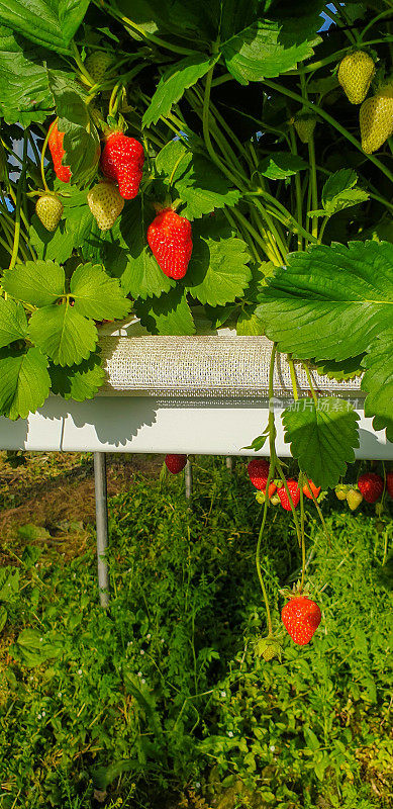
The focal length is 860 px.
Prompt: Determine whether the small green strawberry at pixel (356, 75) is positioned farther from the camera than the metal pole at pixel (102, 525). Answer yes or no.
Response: no

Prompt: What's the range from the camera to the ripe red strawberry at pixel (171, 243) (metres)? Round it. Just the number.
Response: 0.54

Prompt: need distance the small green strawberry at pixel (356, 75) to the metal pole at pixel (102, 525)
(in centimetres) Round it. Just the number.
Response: 95

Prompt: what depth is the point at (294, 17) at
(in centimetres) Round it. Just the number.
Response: 47

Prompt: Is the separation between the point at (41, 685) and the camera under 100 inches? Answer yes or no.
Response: yes

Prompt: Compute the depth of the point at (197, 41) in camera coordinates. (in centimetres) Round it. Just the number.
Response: 49

